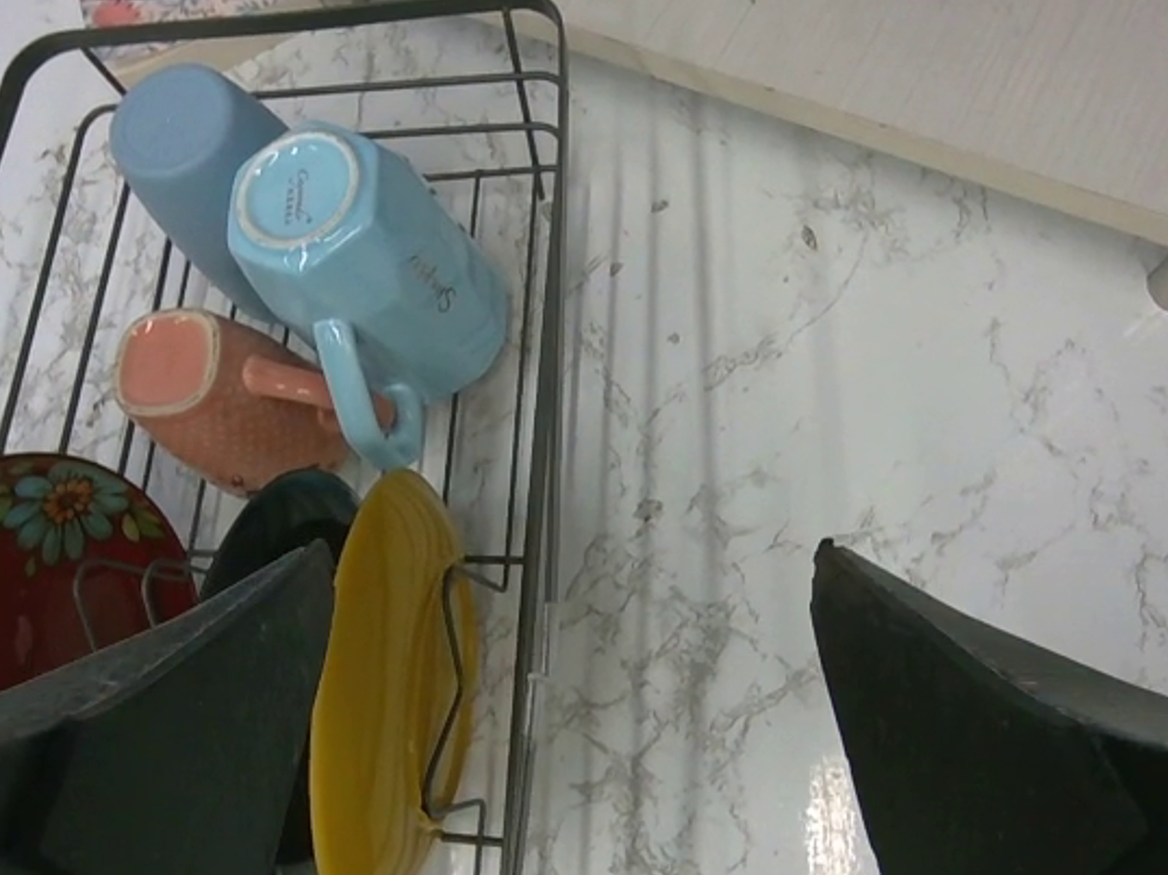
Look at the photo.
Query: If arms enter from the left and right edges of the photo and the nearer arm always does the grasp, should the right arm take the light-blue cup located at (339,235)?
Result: No
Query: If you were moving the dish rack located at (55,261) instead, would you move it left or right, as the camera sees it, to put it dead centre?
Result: Right
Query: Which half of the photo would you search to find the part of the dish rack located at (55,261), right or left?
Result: Left
